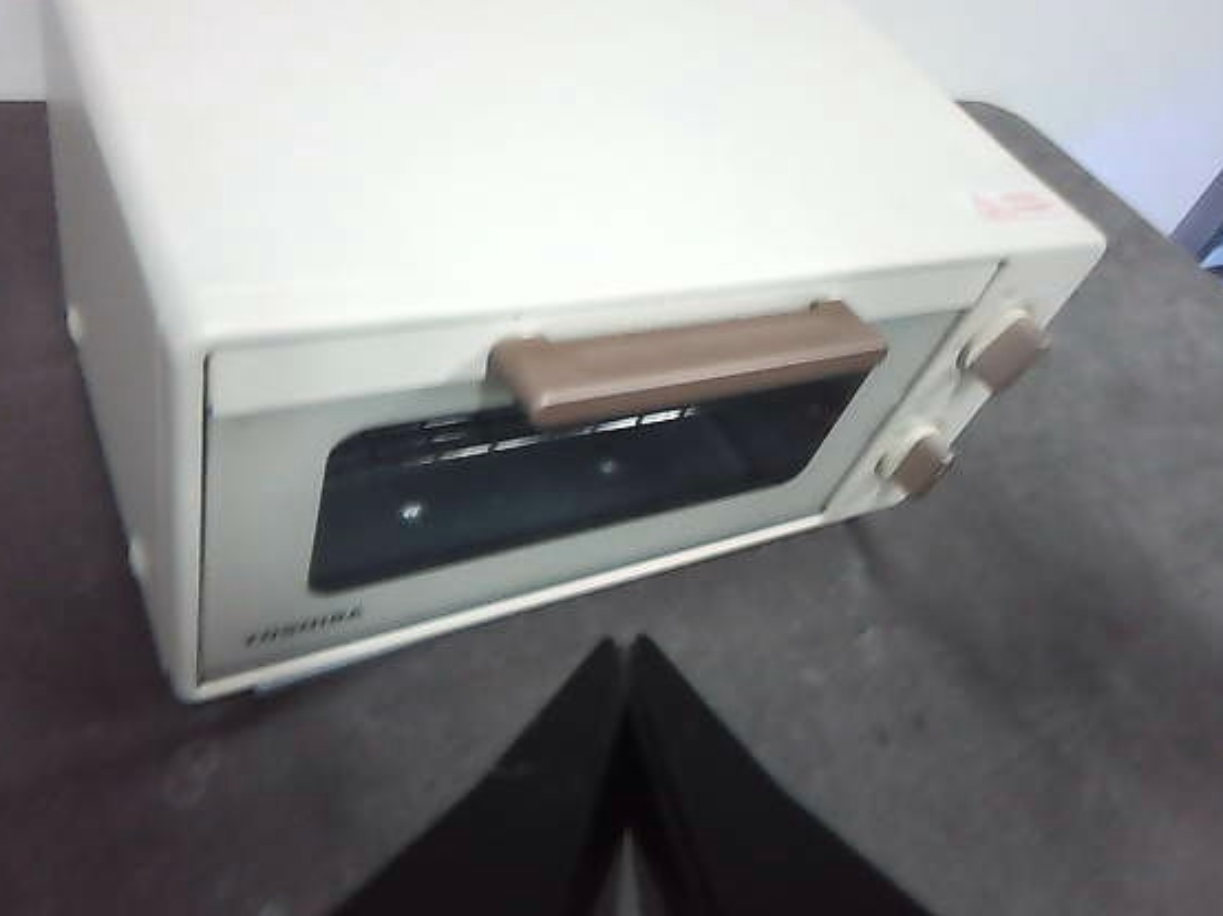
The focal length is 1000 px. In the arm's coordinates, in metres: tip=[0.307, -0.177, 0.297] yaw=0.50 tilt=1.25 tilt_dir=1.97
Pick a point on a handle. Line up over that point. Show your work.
Handle: pixel (570, 382)
Going straight down, the gripper lands: below the image
Error right in the image ≈ 0.002 m
Error up in the image ≈ 0.141 m
Image right, in the arm's axes = (cos(yaw), sin(yaw)) = (cos(0.50), sin(0.50)) = (0.878, 0.479)
Image up, in the arm's axes = (-sin(yaw), cos(yaw)) = (-0.479, 0.878)
Move = error right * image right + error up * image up = 0.002 * (0.878, 0.479) + 0.141 * (-0.479, 0.878) = (-0.066, 0.125) m
New position = tip + move = (0.307, -0.177) + (-0.066, 0.125) = (0.241, -0.052) m
Distance to move = sqrt((-0.066)^2 + 0.125^2) = 0.141 m
Lined up already (within 0.02 m)? 0.141 >= 0.02, so no
